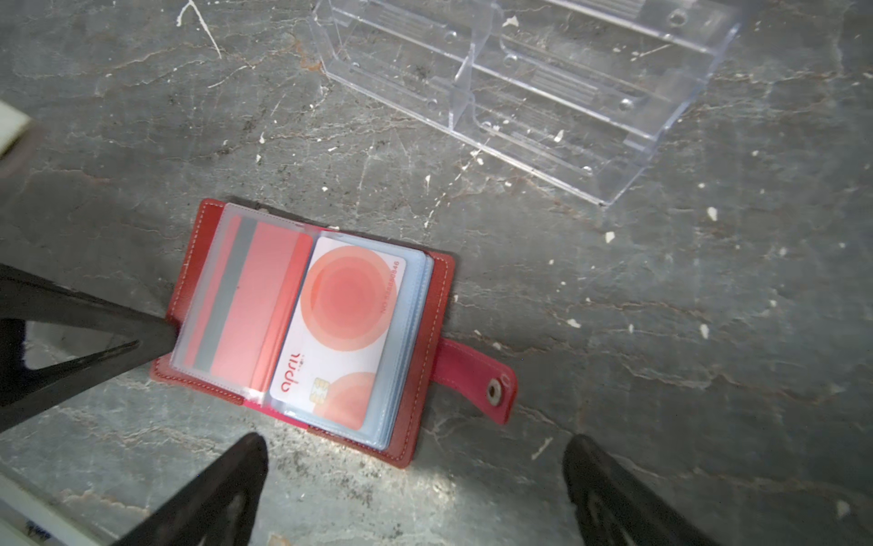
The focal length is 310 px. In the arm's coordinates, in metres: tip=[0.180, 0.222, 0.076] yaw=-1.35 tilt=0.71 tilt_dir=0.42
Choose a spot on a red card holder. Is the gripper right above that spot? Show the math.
Red card holder: at (447, 362)
Spot straight below the gripper: (436, 406)
Offset right in the picture ≈ 0.006 m
Offset up in the picture ≈ 0.021 m
Picture right, in the arm's axes = (cos(yaw), sin(yaw)) = (cos(-1.35), sin(-1.35)) = (0.219, -0.976)
Picture up, in the arm's axes = (-sin(yaw), cos(yaw)) = (0.976, 0.219)
Move = offset right * picture right + offset up * picture up = 0.006 * (0.219, -0.976) + 0.021 * (0.976, 0.219) = (0.022, -0.001) m
New position = tip + move = (0.180, 0.222) + (0.022, -0.001) = (0.202, 0.221) m
Distance to move = sqrt(0.022^2 + (-0.001)^2) = 0.022 m
Lined up (within 0.02 m)? 0.022 >= 0.02, so no
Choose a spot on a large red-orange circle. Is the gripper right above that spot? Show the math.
Large red-orange circle: at (350, 290)
Spot straight below the gripper: (436, 406)
Offset right in the picture ≈ -0.045 m
Offset up in the picture ≈ 0.056 m
Picture right, in the arm's axes = (cos(yaw), sin(yaw)) = (cos(-1.35), sin(-1.35)) = (0.219, -0.976)
Picture up, in the arm's axes = (-sin(yaw), cos(yaw)) = (0.976, 0.219)
Move = offset right * picture right + offset up * picture up = -0.045 * (0.219, -0.976) + 0.056 * (0.976, 0.219) = (0.045, 0.056) m
New position = tip + move = (0.180, 0.222) + (0.045, 0.056) = (0.225, 0.278) m
Distance to move = sqrt(0.045^2 + 0.056^2) = 0.072 m
Lined up (within 0.02 m)? 0.072 >= 0.02, so no
